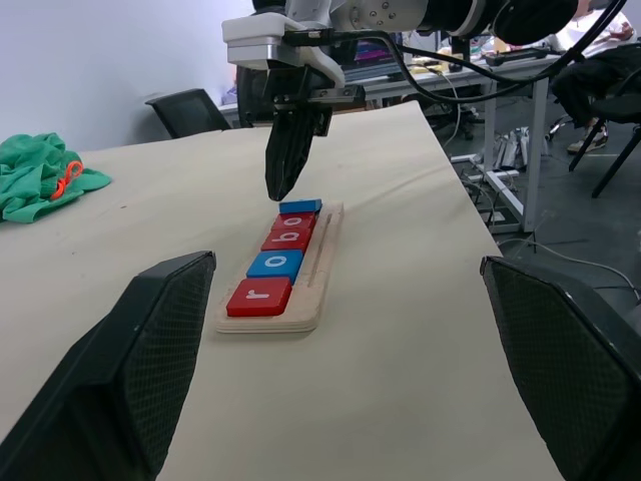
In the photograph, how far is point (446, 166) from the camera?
15.36 inches

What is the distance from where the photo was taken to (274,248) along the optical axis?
0.266 m

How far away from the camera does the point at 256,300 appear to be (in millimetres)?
210

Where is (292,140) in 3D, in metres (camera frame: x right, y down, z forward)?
(-0.021, -0.078, 0.303)

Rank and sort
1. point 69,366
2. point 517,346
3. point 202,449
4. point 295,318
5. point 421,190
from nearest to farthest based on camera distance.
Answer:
point 69,366 → point 517,346 → point 202,449 → point 295,318 → point 421,190

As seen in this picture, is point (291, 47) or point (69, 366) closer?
point (69, 366)

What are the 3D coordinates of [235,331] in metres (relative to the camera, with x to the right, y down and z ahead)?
(-0.044, 0.046, 0.205)

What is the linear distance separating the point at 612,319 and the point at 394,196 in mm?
278

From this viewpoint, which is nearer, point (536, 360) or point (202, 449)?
point (536, 360)

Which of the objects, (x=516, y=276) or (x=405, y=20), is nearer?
(x=516, y=276)

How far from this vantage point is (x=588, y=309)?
0.066m

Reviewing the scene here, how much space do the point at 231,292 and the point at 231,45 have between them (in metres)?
0.151

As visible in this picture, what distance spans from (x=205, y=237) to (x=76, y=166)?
0.354m

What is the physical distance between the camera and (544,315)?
7.3 centimetres

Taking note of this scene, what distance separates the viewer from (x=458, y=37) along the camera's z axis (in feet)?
1.076

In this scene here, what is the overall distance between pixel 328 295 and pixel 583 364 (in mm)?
167

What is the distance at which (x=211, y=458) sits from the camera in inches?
4.77

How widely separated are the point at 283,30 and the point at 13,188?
1.422 ft

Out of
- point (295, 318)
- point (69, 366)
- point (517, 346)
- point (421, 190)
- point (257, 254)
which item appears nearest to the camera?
point (69, 366)

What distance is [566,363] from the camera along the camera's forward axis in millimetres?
67

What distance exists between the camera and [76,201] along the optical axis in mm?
503

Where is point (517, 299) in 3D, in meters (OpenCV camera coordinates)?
(0.042, 0.012, 0.084)

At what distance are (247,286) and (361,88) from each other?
0.179 metres
